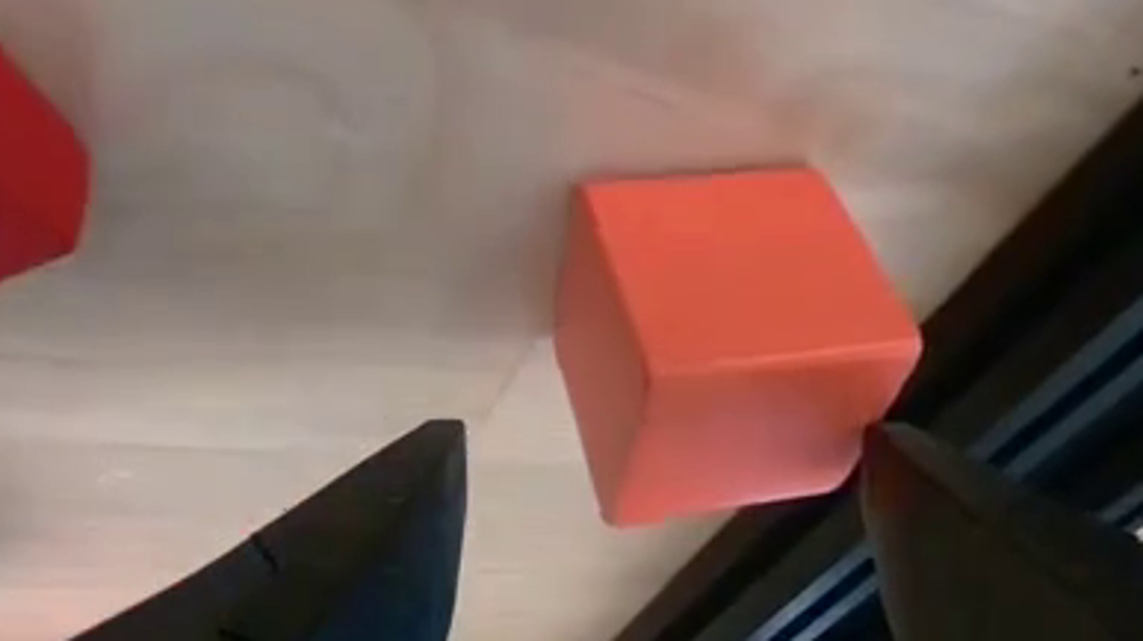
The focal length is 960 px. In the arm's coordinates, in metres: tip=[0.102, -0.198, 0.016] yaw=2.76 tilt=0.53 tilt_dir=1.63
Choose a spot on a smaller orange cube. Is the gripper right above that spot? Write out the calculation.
Smaller orange cube: at (736, 329)
Going straight down, the gripper lands at: (667, 457)
Gap right in the picture: about 0.006 m
Gap up in the picture: about 0.019 m
Picture right, in the arm's axes = (cos(yaw), sin(yaw)) = (cos(2.76), sin(2.76)) = (-0.928, 0.372)
Picture up, in the arm's axes = (-sin(yaw), cos(yaw)) = (-0.372, -0.928)
Move = gap right * picture right + gap up * picture up = 0.006 * (-0.928, 0.372) + 0.019 * (-0.372, -0.928) = (-0.013, -0.015) m
Goal = tip + move = (0.102, -0.198) + (-0.013, -0.015) = (0.089, -0.213) m
Distance to move = sqrt((-0.013)^2 + (-0.015)^2) = 0.01985 m
Lined up (within 0.02 m)? 0.01985 < 0.02, so yes
